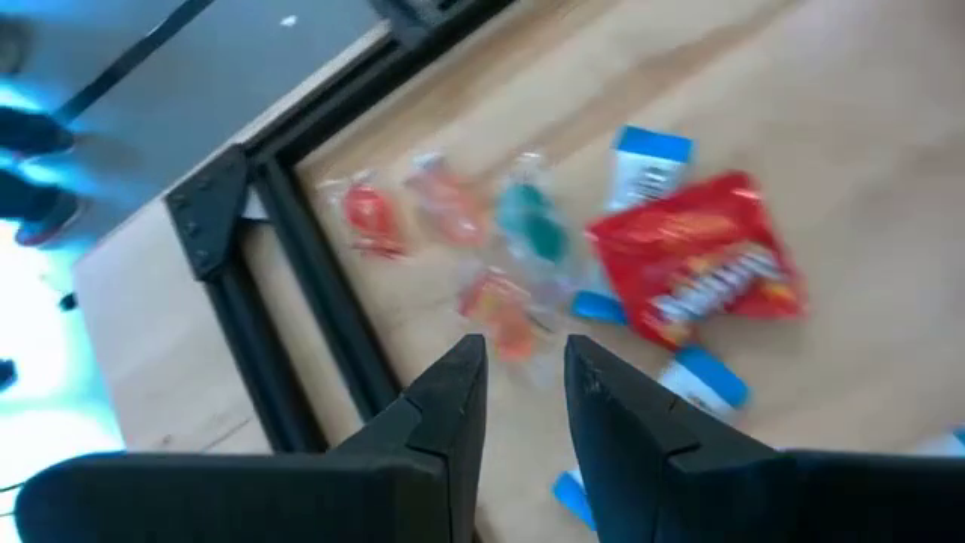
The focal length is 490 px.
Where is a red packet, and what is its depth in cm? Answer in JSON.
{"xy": [691, 251], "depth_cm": 22.2}
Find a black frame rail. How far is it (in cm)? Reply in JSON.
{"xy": [252, 168], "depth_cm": 28.6}
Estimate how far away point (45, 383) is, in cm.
147.6
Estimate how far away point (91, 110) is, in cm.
164.4
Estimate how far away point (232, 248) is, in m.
0.286
